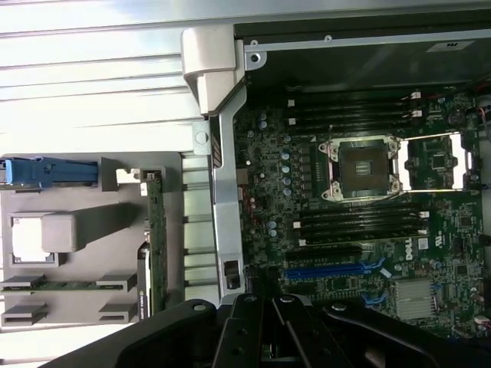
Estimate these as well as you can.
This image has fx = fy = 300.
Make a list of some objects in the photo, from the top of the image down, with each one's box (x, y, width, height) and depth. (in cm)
- green motherboard: [234, 89, 252, 248], 35.2 cm
- green expansion card: [143, 171, 24, 144], 30.9 cm
- silver heatsink: [396, 278, 38, 42], 35.4 cm

